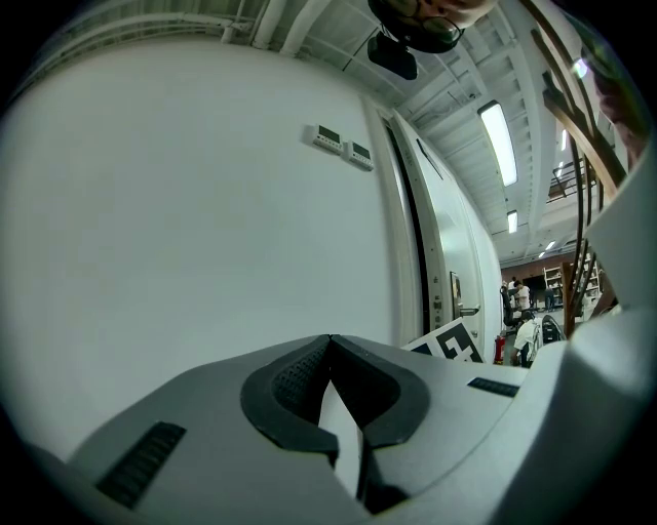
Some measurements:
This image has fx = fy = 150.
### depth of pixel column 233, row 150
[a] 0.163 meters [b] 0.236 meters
[b] 0.236 meters

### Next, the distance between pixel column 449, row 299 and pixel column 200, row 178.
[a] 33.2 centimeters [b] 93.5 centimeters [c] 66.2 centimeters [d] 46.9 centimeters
[c] 66.2 centimeters

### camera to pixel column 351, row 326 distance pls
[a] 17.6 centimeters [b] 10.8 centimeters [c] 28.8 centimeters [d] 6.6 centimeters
[c] 28.8 centimeters

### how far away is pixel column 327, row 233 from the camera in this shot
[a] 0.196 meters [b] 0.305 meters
[b] 0.305 meters

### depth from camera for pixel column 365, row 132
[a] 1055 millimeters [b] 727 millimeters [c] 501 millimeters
[c] 501 millimeters

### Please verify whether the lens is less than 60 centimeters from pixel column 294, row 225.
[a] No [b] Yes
[b] Yes

